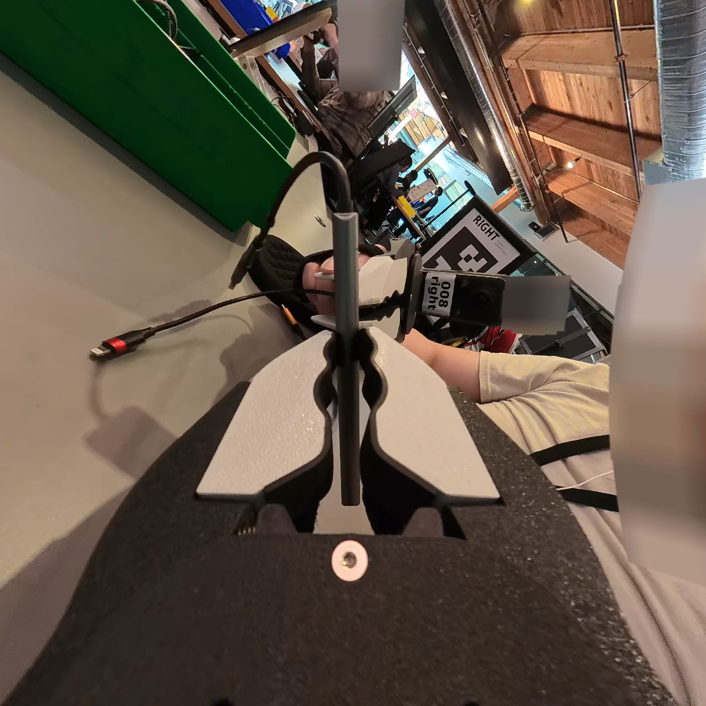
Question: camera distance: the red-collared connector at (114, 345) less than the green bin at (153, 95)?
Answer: Yep.

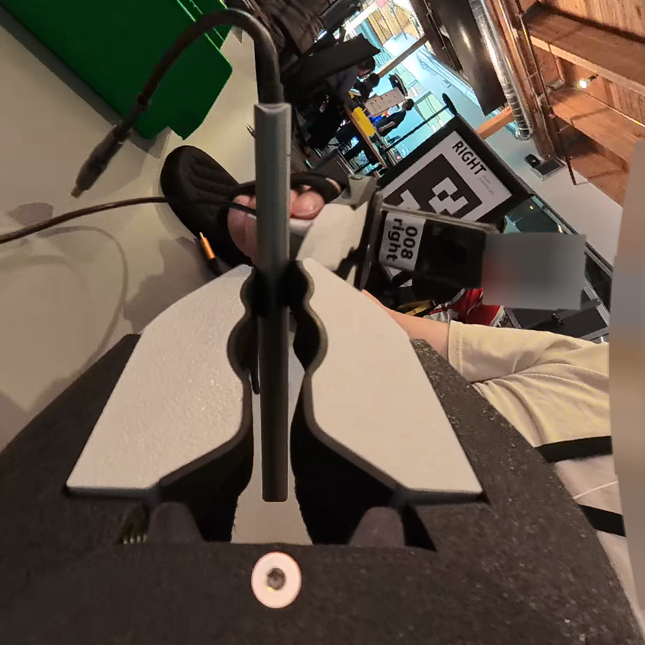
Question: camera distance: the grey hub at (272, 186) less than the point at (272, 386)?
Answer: Yep.

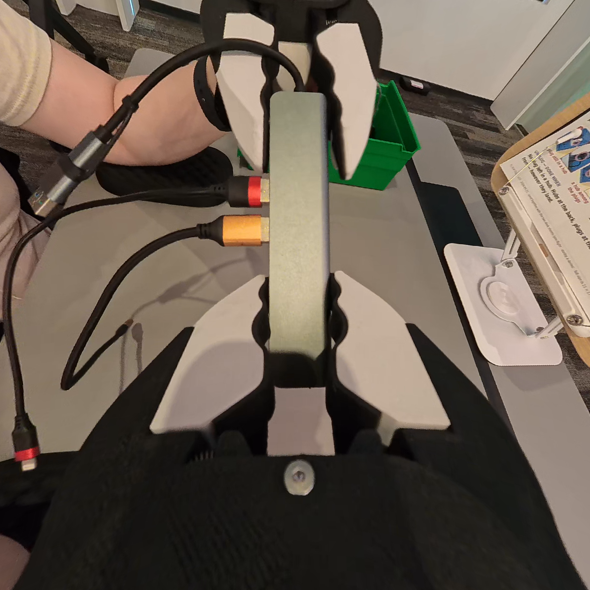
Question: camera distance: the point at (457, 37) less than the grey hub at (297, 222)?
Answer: Nope.

